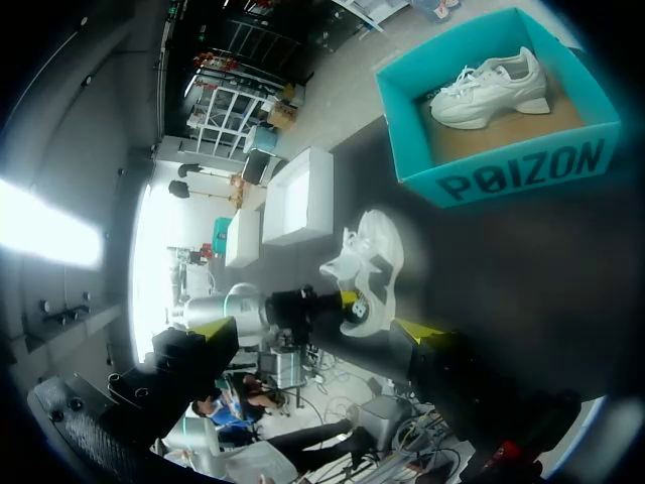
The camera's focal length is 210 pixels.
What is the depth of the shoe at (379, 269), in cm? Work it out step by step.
True size ≈ 15.4 cm
Edges: (337, 284), (403, 261)
Size in pixels = sqrt((403 - 337)^2 + (284 - 261)^2) = 70 px
Distance from the camera = focal length * true size / size in pixels = 210 * 15.4 / 70 = 46.2 cm
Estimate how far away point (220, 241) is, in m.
1.830
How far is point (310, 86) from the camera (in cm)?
273.7
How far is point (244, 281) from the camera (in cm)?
147.9
